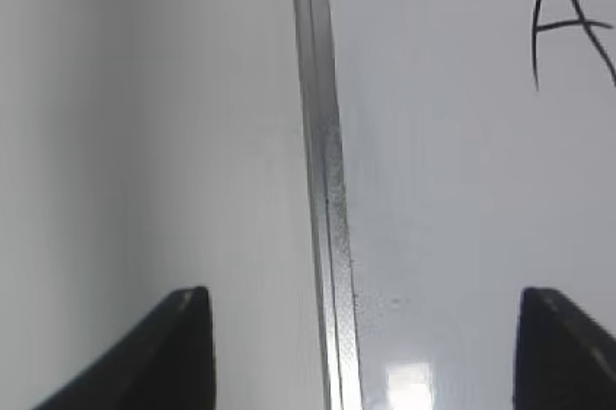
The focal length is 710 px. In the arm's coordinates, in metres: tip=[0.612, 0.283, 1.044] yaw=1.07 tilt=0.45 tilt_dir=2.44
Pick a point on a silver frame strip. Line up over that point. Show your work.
Silver frame strip: at (337, 349)
Spot straight below the gripper: (297, 243)
Offset right in the image ~ 0.021 m
Offset up in the image ~ -0.056 m
Image right, in the arm's axes = (cos(yaw), sin(yaw)) = (cos(1.07), sin(1.07)) = (0.480, 0.877)
Image up, in the arm's axes = (-sin(yaw), cos(yaw)) = (-0.877, 0.480)
Move = offset right * image right + offset up * image up = 0.021 * (0.480, 0.877) + (-0.056) * (-0.877, 0.480) = (0.059, -0.008) m
Target = tip + move = (0.612, 0.283) + (0.059, -0.008) = (0.671, 0.275) m
Length of the move = sqrt(0.059**2 + (-0.008)**2) = 0.060 m
Already lined up (within 0.02 m)? 0.060 >= 0.02, so no
